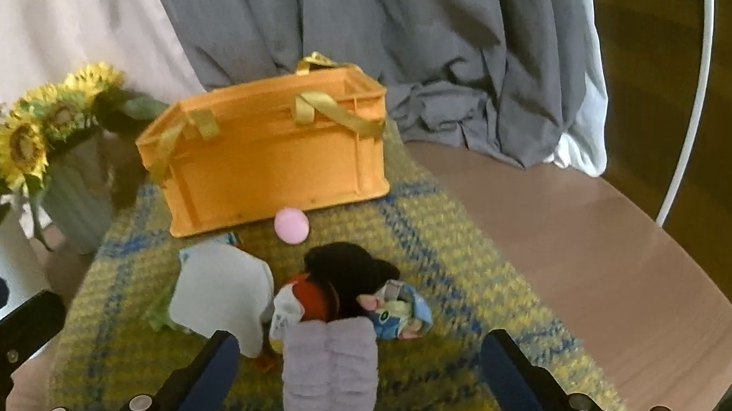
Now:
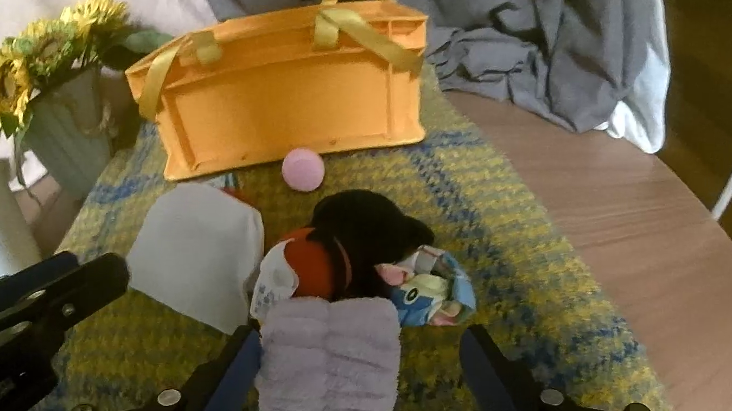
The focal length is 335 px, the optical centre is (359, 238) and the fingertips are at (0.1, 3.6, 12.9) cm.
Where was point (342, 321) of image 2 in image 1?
[337, 332]
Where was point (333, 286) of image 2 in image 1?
[328, 312]
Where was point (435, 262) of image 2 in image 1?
[399, 291]
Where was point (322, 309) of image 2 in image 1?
[322, 327]
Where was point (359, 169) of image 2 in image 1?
[337, 222]
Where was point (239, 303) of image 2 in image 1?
[256, 332]
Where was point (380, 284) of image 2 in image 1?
[361, 310]
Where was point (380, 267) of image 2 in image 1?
[359, 298]
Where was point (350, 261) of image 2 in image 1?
[338, 295]
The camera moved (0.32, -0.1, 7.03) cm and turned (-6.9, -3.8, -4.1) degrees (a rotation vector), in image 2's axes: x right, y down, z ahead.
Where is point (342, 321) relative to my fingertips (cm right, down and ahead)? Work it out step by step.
In image 1: (337, 332)
Lens distortion: small
Without the rotation = (337, 332) rotated by (6.9, 3.8, 4.1) degrees = (354, 289)
Disparity in y = 289 - 321 = -32 px
Pixels from centre = 289 - 238 = 51 px
Depth = (focal length * move down - pixels from centre * move ahead) / disparity = (335 * (-0.1) - 51 * 7.03) / (-32) = (-33.5 - 358.53) / (-32) = -392.03 / (-32) = 12.3 cm
Right of the camera = (x - centre x) * depth / focal length = (342 - 359) * 12.3 / 335 = -0.6 cm
Down from the camera = (y - centre y) * depth / focal length = (321 - 238) * 12.3 / 335 = 3.0 cm
From the fingertips = (right, down, depth) - fingertips = (-0.6, 3.0, 12.3) - (0.1, 3.6, 12.9) = (-0.7, -0.6, -0.6) cm
Between the fingers? yes
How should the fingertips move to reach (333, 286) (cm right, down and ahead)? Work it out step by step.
In image 1: (328, 312)
Lens distortion: small
Without the rotation = (328, 312) rotated by (6.9, 3.8, 4.1) degrees = (347, 269)
Disparity in y = 269 - 286 = -17 px
Pixels from centre = 269 - 238 = 31 px
Depth = (focal length * move down - pixels from centre * move ahead) / disparity = (335 * (-0.1) - 31 * 7.03) / (-17) = (-33.5 - 217.93) / (-17) = -251.43 / (-17) = 14.8 cm
Right of the camera = (x - centre x) * depth / focal length = (333 - 359) * 14.8 / 335 = -1.1 cm
Down from the camera = (y - centre y) * depth / focal length = (286 - 238) * 14.8 / 335 = 2.1 cm
From the fingertips = (right, down, depth) - fingertips = (-1.1, 2.1, 14.8) - (0.1, 3.6, 12.9) = (-1.2, -1.5, 1.9) cm
Between the fingers? no
